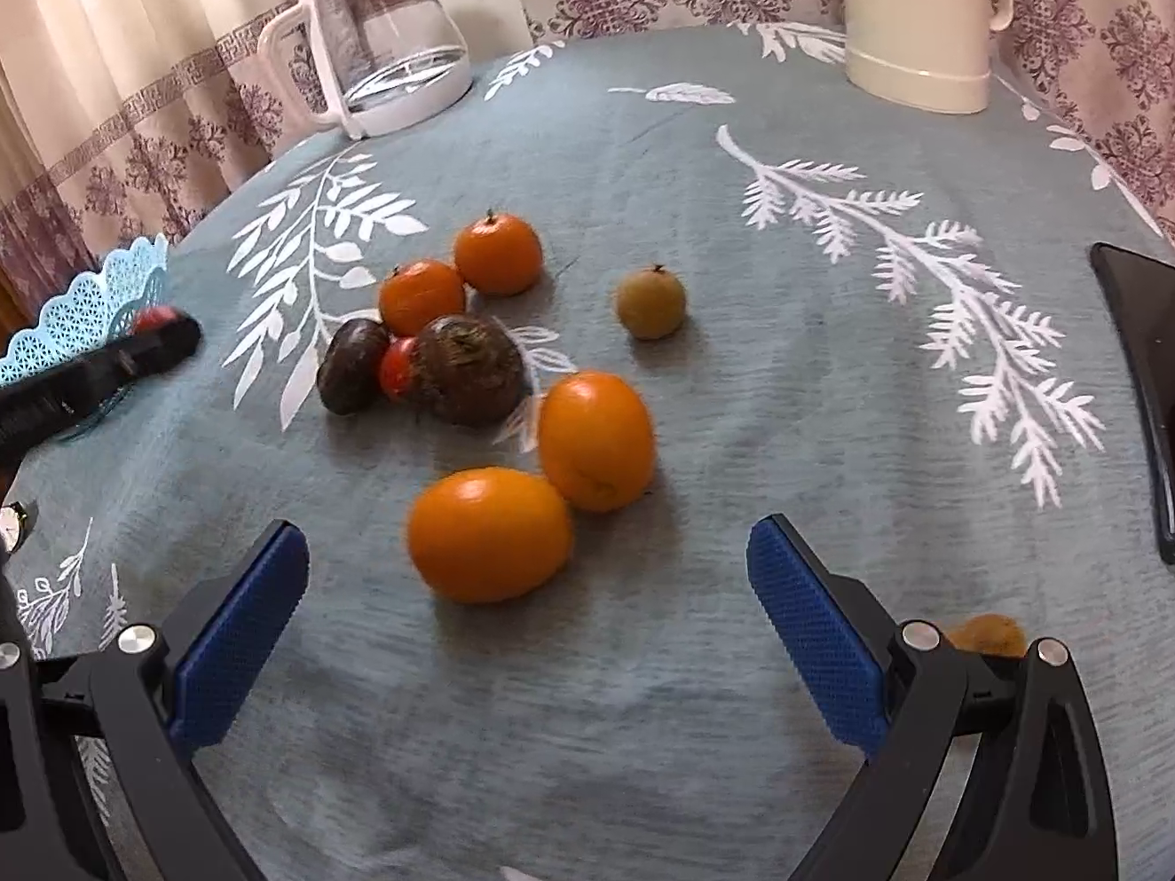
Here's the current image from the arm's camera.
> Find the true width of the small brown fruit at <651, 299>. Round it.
3 cm
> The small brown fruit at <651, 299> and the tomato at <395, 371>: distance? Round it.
10 cm
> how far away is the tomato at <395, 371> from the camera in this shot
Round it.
20 cm
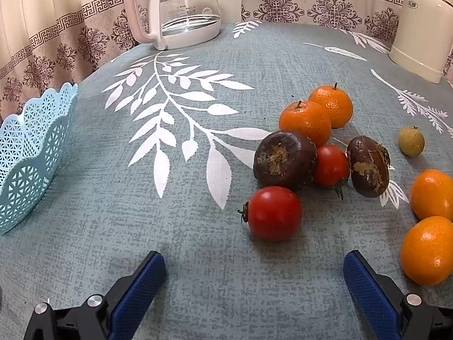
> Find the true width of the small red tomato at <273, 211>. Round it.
3 cm
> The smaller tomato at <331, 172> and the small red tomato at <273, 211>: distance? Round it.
5 cm
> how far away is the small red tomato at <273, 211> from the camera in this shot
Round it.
11 cm
